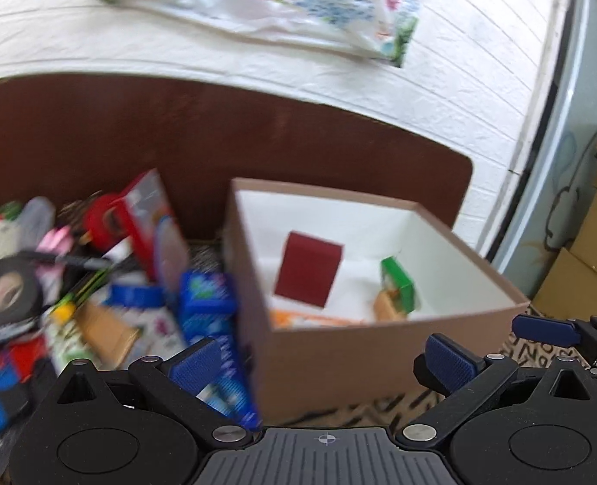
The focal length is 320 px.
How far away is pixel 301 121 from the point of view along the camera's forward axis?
0.436m

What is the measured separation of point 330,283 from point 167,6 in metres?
0.420

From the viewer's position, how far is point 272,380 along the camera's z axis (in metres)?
0.221

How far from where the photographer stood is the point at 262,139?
43.1 centimetres

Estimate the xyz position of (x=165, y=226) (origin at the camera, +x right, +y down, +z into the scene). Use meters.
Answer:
(-0.146, -0.019, 0.336)

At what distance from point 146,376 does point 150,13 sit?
43.8 centimetres

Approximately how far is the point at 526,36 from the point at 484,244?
582 millimetres

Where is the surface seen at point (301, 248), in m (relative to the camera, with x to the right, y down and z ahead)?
(0.004, 0.007, 0.376)

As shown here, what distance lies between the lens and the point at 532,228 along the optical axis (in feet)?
2.786

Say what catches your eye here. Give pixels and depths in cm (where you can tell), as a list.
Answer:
- orange-edged card (294,319)
- brown cardboard box (355,358): 23.4 cm
- green box (398,282): 40.6 cm
- tan box (387,308): 39.6 cm
- red-edged package (147,215): 31.9 cm
- black tape roll (8,293)

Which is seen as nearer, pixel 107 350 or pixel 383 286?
pixel 107 350

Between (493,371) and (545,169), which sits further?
(545,169)

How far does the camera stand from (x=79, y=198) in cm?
37.2

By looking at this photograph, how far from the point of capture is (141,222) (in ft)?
0.985

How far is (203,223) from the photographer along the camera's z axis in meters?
0.458

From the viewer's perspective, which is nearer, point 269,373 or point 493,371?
point 493,371

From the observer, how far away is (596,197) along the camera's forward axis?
81.3 cm

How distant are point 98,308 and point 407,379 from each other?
29.3cm
